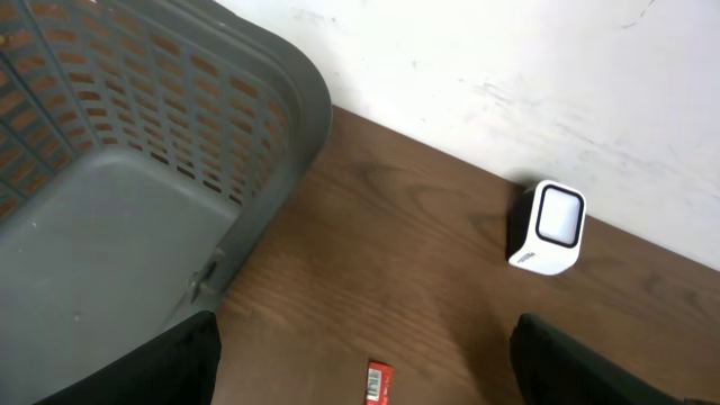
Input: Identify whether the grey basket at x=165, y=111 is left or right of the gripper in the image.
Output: left
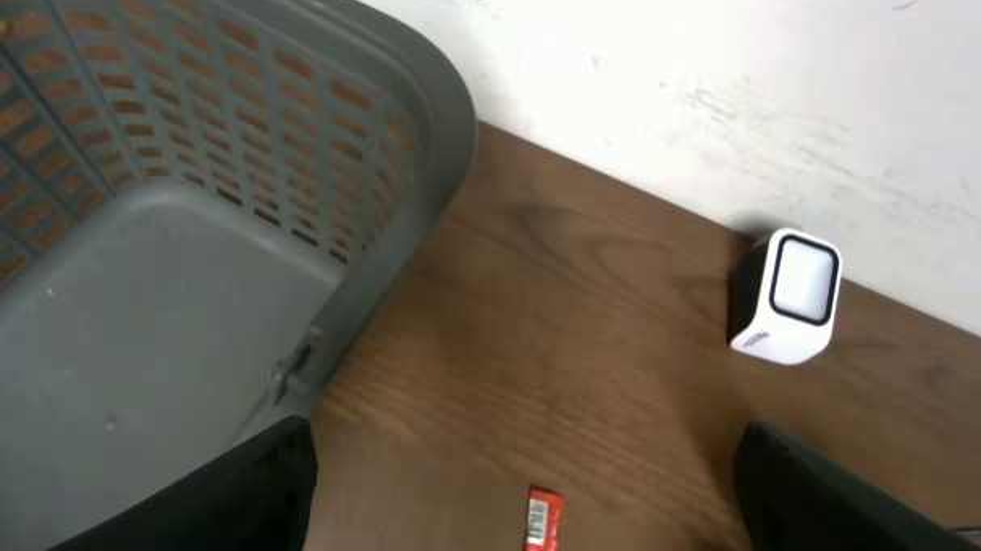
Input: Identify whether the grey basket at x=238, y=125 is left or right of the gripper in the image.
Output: left
